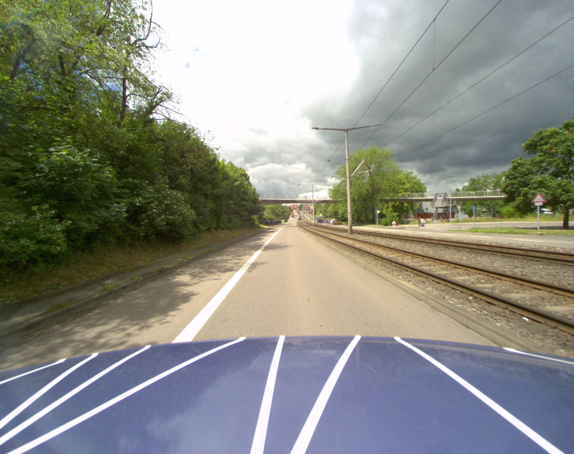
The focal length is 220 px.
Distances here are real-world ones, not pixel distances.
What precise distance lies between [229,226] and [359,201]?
116 feet

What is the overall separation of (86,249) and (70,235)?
151cm

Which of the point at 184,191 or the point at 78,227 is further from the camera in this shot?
the point at 184,191

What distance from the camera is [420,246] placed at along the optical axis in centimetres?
1164

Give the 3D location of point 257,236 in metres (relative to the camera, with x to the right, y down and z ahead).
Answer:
(-3.49, 1.10, 26.42)

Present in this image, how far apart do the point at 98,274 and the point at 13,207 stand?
2.53 metres

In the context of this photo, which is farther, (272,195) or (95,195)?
(272,195)

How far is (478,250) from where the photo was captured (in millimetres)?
10278

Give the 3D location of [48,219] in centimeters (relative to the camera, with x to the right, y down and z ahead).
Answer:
(-590, -19, 542)

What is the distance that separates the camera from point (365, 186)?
47.3 m

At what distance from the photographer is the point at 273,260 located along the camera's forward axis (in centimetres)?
984

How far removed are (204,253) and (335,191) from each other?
43434mm

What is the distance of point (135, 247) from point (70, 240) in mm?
3327

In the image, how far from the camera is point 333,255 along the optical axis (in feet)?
34.2

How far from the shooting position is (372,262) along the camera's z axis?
350 inches

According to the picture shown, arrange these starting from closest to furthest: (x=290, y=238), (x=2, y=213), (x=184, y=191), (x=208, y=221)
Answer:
(x=2, y=213)
(x=184, y=191)
(x=208, y=221)
(x=290, y=238)

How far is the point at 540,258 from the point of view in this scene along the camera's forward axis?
789 centimetres

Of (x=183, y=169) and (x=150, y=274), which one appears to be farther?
(x=183, y=169)

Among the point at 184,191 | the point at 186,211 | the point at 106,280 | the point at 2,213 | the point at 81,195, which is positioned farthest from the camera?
the point at 184,191

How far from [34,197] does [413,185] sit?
84.9 m

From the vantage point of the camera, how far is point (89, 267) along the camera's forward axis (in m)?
6.69

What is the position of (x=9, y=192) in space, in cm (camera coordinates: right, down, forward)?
(-670, -84, 526)

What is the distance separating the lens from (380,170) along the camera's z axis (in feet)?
158
